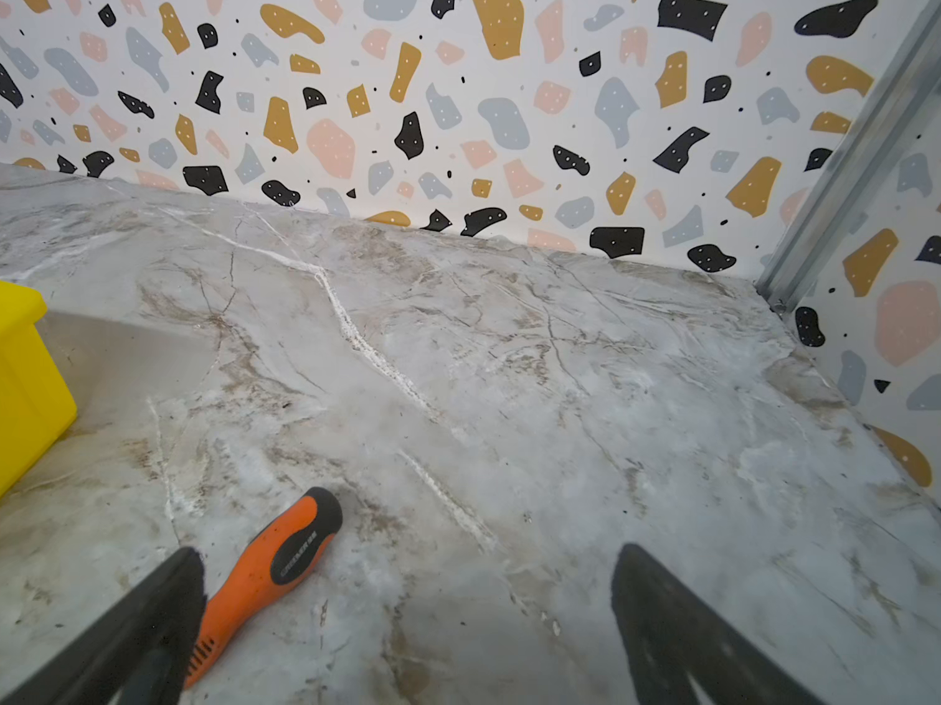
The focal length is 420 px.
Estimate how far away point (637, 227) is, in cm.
45.4
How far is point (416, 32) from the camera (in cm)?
40.1
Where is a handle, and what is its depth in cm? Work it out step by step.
Location: (279, 558)
Endpoints: (235, 566), (271, 602)
Apparent size = sqrt((271 - 235)**2 + (602 - 566)**2) = 51 px
True size ~ 2.0 cm
Distance = focal length * true size / apparent size = 420 * 2.0 / 51 = 16.5 cm
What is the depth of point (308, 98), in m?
0.45
